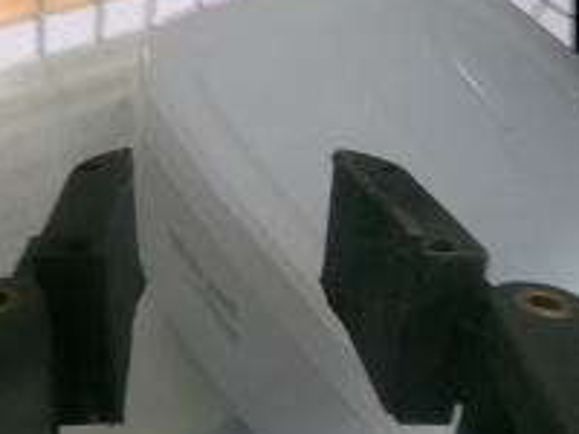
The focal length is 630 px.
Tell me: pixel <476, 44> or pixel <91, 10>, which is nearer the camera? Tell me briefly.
Pixel <476, 44> is nearer.

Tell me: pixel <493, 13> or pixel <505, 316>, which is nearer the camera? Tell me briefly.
Pixel <505, 316> is nearer.

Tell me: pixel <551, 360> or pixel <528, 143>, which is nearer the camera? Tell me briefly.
Pixel <551, 360> is nearer.

